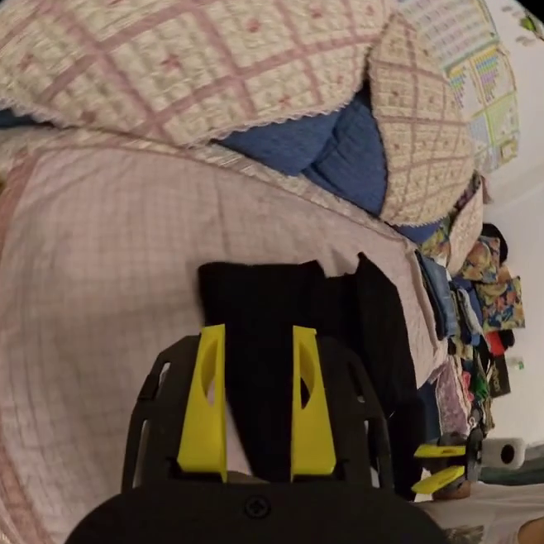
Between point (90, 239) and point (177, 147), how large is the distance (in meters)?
0.34

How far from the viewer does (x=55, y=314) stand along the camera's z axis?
0.720 feet

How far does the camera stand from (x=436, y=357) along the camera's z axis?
105.0 centimetres

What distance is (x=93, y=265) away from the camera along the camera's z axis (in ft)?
0.92

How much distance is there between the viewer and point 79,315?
0.24 meters

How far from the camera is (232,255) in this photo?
1.486 ft

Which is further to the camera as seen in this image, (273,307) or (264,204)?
(264,204)

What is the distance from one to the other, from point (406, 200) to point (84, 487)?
55.69 inches

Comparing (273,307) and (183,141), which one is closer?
(273,307)

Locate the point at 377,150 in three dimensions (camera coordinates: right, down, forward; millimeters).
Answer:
(400, -487, 810)

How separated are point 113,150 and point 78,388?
0.47 meters

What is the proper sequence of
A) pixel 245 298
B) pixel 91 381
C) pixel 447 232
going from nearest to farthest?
pixel 91 381 → pixel 245 298 → pixel 447 232

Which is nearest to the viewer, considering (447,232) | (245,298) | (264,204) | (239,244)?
(245,298)

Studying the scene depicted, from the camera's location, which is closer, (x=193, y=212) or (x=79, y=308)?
(x=79, y=308)

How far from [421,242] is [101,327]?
1.99m

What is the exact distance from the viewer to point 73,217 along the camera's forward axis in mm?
293

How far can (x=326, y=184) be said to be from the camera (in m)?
0.92

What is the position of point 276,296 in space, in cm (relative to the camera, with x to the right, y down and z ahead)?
(0.9, 4.5, 43.4)

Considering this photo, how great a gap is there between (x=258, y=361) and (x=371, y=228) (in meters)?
0.97

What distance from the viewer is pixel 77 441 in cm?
16.1

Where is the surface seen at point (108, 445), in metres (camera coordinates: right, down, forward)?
(-0.200, 0.196, 0.182)

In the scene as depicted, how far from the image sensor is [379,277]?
0.68 metres

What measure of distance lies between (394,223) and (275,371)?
45.70 inches
